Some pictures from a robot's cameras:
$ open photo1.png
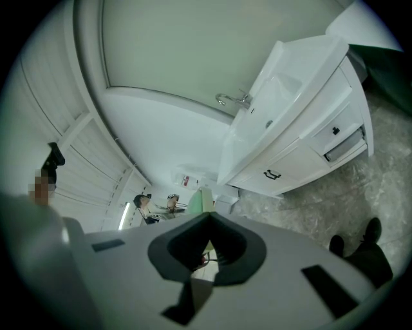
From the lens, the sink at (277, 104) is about 0.49 meters away.
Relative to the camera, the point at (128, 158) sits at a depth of 2.34 meters.
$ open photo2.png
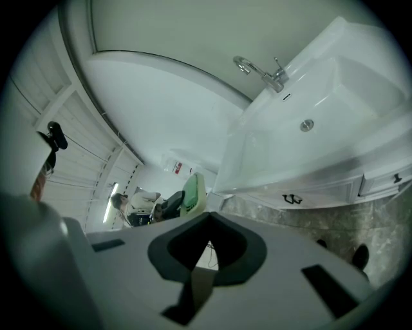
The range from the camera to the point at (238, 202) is 1.48 meters.
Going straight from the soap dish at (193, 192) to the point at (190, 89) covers 0.66 meters.
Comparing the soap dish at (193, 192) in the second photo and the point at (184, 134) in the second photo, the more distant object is the point at (184, 134) in the second photo.
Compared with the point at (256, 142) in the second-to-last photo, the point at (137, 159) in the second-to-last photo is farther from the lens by 2.03 meters.
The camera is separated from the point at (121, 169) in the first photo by 2.47 meters.
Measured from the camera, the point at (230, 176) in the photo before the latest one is 0.65 meters away.
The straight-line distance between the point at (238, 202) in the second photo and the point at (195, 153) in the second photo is 1.05 meters.
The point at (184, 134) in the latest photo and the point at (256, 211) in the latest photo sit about 1.29 meters from each other.
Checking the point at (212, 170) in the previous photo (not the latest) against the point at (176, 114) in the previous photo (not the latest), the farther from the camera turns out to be the point at (212, 170) in the previous photo (not the latest).
